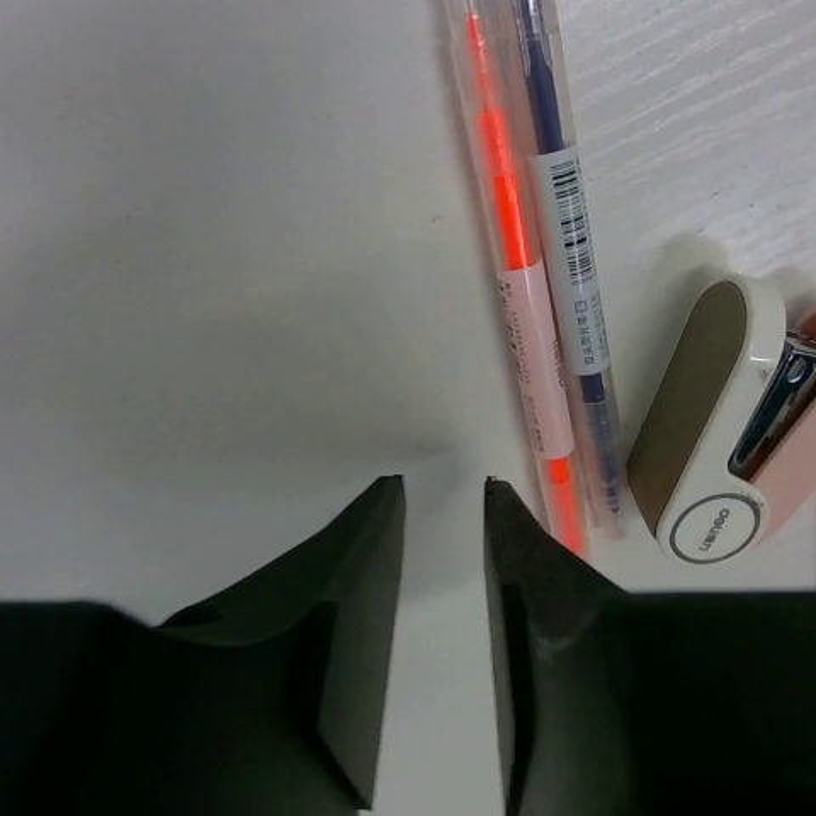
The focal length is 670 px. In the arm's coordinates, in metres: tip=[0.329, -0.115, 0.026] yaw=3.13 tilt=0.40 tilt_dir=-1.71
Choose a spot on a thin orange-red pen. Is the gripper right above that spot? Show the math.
Thin orange-red pen: at (514, 221)
Where the gripper would land: (437, 452)
Gap right in the image ≈ 0.016 m
Gap up in the image ≈ 0.057 m
Image right, in the arm's axes = (cos(yaw), sin(yaw)) = (cos(3.13), sin(3.13)) = (-1.000, 0.012)
Image up, in the arm's axes = (-sin(yaw), cos(yaw)) = (-0.012, -1.000)
Move = gap right · image right + gap up · image up = 0.016 · (-1.000, 0.012) + 0.057 · (-0.012, -1.000) = (-0.017, -0.057) m
Goal = tip + move = (0.329, -0.115) + (-0.017, -0.057) = (0.312, -0.172) m
Distance to move = √((-0.017)² + (-0.057)²) = 0.059 m
Lined up (within 0.02 m)? 0.059 ≥ 0.02, so no
